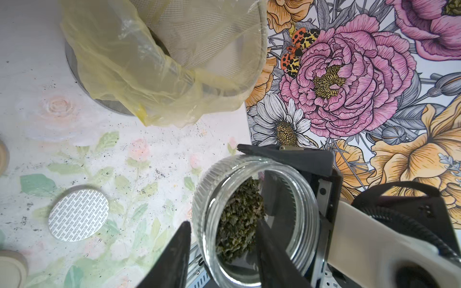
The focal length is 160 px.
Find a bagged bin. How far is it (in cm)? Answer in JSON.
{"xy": [212, 35], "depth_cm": 32.5}
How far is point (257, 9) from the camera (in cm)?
27.5
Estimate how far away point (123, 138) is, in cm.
35.1
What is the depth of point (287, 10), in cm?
59.7
